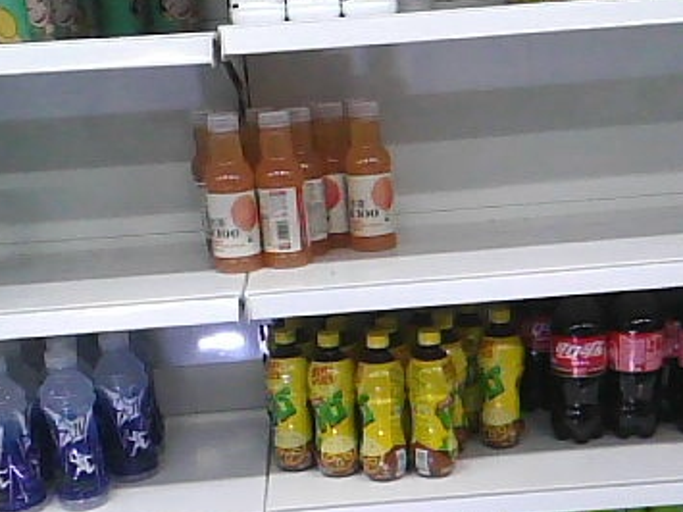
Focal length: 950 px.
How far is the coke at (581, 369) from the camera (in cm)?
132.3
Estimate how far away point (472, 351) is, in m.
1.361
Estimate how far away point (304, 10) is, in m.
1.108
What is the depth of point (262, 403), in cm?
157.1
